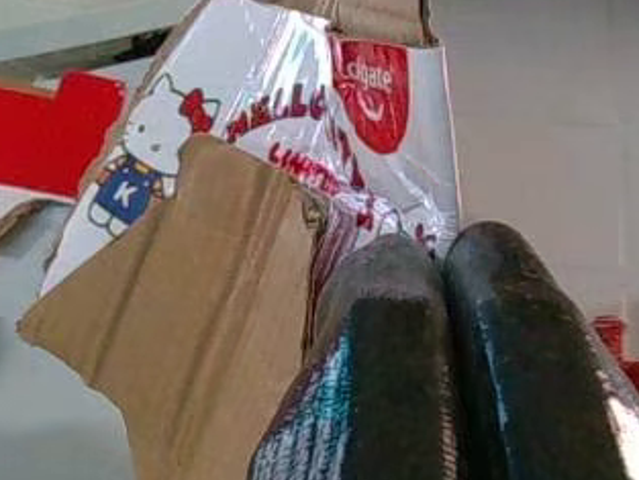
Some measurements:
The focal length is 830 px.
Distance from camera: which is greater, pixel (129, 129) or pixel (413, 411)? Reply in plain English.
Pixel (129, 129) is the farther one.
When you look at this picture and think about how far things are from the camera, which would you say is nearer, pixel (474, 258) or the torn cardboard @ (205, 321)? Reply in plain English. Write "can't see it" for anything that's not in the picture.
It's pixel (474, 258).
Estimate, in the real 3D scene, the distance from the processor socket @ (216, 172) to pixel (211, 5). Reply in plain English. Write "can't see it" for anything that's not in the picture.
can't see it
